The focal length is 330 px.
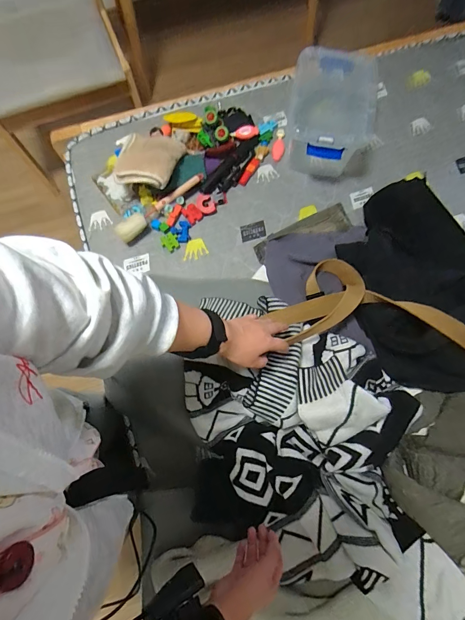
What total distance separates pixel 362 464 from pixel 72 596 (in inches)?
19.08

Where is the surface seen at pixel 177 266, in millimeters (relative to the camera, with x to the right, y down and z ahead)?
(-143, -113, 863)

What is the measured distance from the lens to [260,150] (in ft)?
3.06

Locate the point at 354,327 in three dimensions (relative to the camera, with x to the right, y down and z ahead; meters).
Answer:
(0.244, 0.035, 0.660)

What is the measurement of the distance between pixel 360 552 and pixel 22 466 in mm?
552

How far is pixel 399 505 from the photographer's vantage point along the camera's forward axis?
21.50 inches

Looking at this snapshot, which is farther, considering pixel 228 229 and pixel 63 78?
pixel 63 78

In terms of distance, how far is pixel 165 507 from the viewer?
0.65m

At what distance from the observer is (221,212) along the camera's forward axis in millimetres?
900

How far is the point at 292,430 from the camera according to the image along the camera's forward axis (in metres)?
0.66

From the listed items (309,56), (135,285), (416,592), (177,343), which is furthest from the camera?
(309,56)

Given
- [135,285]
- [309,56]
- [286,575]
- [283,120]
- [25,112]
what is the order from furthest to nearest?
[25,112] > [283,120] > [309,56] > [286,575] > [135,285]

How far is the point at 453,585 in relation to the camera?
0.50 m

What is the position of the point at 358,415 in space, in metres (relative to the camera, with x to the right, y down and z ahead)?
(0.211, 0.177, 0.556)

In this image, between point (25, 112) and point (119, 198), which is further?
point (25, 112)

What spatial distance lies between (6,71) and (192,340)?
1528 millimetres

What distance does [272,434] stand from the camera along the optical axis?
65.5 cm

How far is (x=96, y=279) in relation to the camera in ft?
0.94

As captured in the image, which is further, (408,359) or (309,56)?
(309,56)

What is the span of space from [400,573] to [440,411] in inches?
10.46

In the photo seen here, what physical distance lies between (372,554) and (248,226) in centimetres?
73.4

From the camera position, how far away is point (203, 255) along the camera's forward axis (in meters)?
0.88

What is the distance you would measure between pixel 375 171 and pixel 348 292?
49.2 cm
